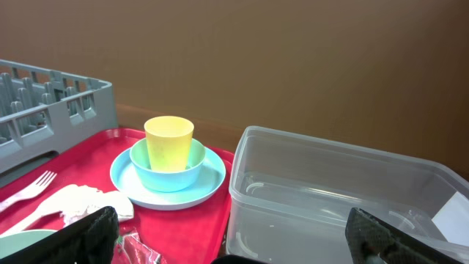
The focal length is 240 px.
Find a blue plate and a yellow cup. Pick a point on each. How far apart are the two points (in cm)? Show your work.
Blue plate: at (178, 200), depth ≈ 34.3 cm
Yellow cup: at (168, 129), depth ≈ 37.4 cm
Gap across the image ≈ 10.5 cm
Depth gap = 37.4 − 34.3 = 3.1 cm
Distance = √(gap across the image² + depth gap²) = √(10.5² + 3.1²) = 10.9 cm
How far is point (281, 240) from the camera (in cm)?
25.6
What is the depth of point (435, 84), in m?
0.512
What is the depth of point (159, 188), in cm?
34.7
